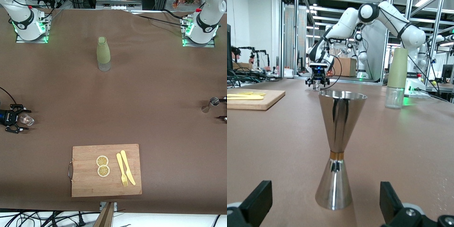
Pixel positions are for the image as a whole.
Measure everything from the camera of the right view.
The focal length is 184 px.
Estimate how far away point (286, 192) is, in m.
0.204
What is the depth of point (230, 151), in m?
0.287
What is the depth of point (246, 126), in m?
0.404
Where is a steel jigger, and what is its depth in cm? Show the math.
Pixel: (337, 147)
Opposite edges: (332, 210), (342, 90)
Size in pixels = √((342 − 332)² + (210 − 90)²) = 120 px
Real size ≈ 12.3 cm
Distance from the camera = focal length × real size ÷ size in pixels = 184 × 12.3 ÷ 120 = 18.9 cm
